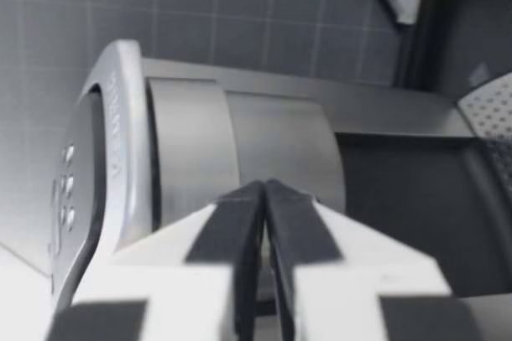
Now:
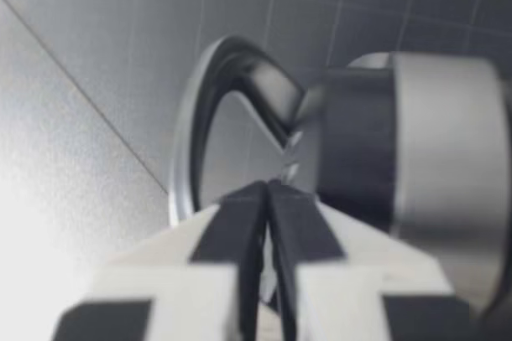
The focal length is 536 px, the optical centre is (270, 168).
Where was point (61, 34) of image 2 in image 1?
out of view
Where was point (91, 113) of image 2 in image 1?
out of view
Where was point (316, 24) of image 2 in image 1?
[72, 43]
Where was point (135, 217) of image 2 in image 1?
out of view
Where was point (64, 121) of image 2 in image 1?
out of view
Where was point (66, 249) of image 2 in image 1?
out of view
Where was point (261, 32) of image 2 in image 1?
[19, 55]
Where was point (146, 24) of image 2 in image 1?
out of view
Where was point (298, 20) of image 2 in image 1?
[53, 41]
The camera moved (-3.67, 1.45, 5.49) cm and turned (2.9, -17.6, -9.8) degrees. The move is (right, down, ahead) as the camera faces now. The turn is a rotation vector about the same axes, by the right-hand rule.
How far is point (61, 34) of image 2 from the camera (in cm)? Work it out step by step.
In image 1: out of view, so can't triangulate
Estimated depth ≈ 39.0 cm
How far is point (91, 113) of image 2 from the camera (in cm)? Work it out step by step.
In image 1: out of view, so can't triangulate
Estimated depth ≈ 42.0 cm
